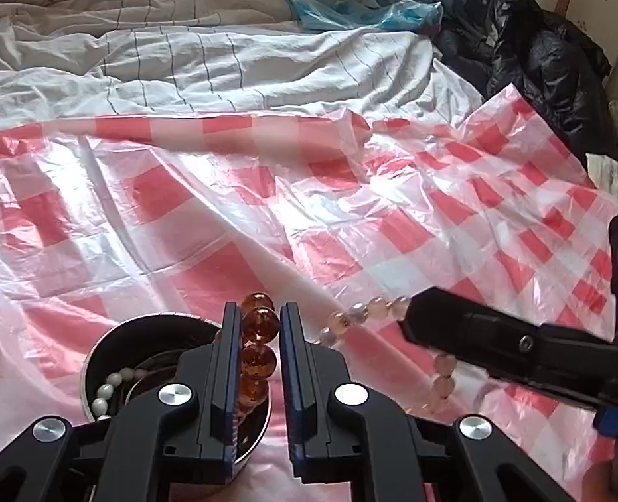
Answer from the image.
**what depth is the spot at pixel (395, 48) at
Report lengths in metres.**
0.859 metres or so.

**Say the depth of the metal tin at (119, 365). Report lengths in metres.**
About 0.204 metres.

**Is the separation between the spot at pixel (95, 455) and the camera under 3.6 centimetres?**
No.

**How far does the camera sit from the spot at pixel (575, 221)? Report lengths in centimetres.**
58.2 centimetres or so.

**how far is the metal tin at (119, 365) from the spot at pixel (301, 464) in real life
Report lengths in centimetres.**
17.0 centimetres or so.

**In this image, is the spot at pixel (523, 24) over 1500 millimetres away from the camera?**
No.

